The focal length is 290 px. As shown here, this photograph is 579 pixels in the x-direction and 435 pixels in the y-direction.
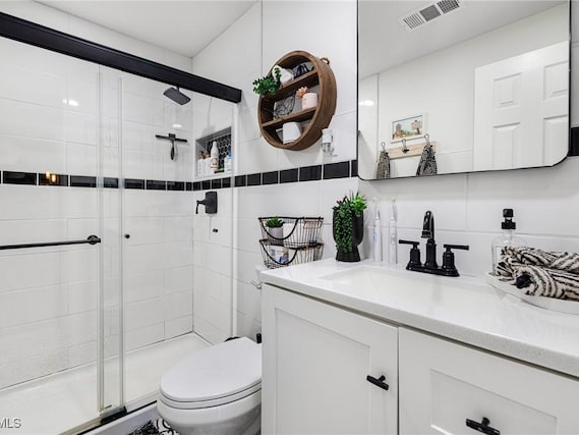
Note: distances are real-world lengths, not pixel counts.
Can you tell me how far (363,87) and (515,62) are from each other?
0.49 meters

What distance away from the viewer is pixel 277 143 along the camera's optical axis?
1558 millimetres

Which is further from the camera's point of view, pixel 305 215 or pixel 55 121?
pixel 55 121

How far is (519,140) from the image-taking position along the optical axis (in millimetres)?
882

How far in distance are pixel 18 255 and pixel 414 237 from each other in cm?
213

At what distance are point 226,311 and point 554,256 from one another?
1.76m

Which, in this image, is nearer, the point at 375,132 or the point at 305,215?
the point at 375,132

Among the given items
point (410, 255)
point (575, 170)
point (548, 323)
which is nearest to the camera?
point (548, 323)

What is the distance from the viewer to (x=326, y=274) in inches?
38.6

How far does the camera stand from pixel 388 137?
1161mm

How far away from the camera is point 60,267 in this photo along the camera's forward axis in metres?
1.78

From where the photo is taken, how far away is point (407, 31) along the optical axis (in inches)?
44.3

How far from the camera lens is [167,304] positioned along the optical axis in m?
2.04

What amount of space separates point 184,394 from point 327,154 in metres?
1.16

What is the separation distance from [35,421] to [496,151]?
227cm

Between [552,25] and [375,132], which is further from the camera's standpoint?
[375,132]

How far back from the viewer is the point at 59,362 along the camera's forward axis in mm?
1746

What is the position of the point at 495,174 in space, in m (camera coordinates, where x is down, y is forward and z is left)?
(-0.13, 0.93, -0.63)

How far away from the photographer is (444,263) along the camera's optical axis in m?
0.97

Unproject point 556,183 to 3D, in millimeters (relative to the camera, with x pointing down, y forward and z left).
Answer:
(-91, 836, -724)

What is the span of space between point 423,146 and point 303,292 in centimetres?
68

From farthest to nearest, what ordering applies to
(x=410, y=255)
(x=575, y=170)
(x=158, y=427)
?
(x=158, y=427) > (x=410, y=255) > (x=575, y=170)

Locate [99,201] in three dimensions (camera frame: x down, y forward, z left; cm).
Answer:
(-10, 166, 111)
